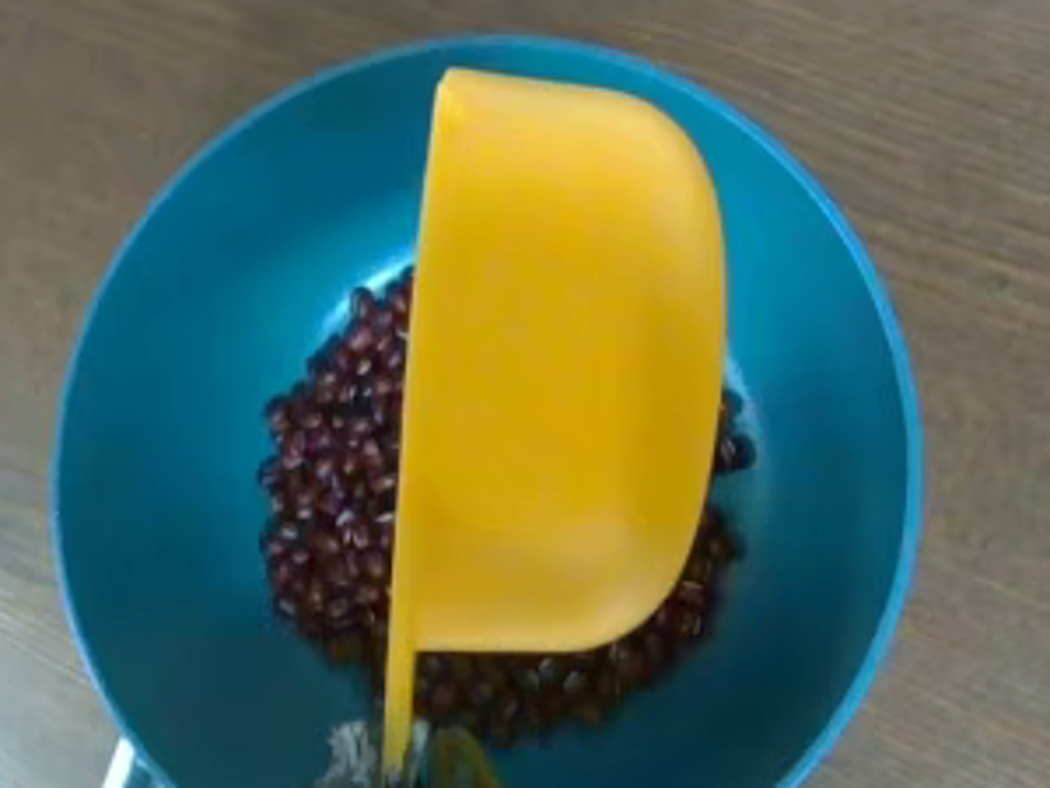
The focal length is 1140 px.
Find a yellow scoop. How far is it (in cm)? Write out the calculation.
Location: (561, 376)
Endpoints: (538, 648), (589, 90)
Size in pixels = √((589 - 538)² + (648 - 90)²) = 560 px
Physical size ≈ 5.2 cm
Depth = focal length · physical size / size in pixels = 1140 · 5.2 / 560 = 10.6 cm
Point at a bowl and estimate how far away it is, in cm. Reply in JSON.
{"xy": [281, 218], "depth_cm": 26.3}
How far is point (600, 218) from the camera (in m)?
0.100
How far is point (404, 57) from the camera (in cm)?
23.6
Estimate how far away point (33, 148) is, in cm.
38.0
